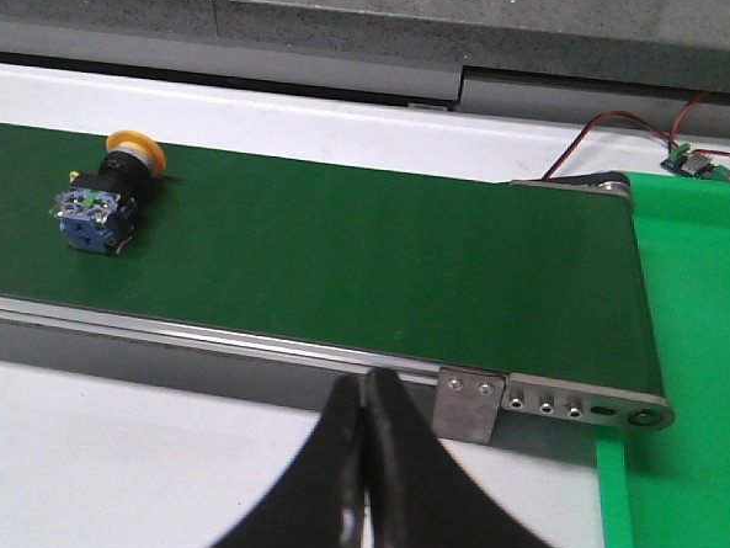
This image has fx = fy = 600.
Not the pixel distance, the real one: how far is the small wired board at (687, 158) from the bracket at (469, 404) in millimetres?
Approximately 330 millimetres.
Is it the case that point (525, 123) lies farther from the camera than point (192, 234)? Write 1 for yes and 0 for no.
1
please estimate depth for the bracket at (469, 404)
(Unit: millimetres)
Its depth is about 325 millimetres.
Which object, the small wired board at (687, 158) or point (590, 227), has more distance to the camera?
The farther one is the small wired board at (687, 158).
Out of point (520, 173) and point (432, 207), which is closer in?
Point (432, 207) is in front.
Could you estimate how far point (478, 110) is from the camera in millimetres?
About 575 millimetres.
How far does point (590, 227) sit from point (520, 173) in millimetres?
My estimate is 153 millimetres.
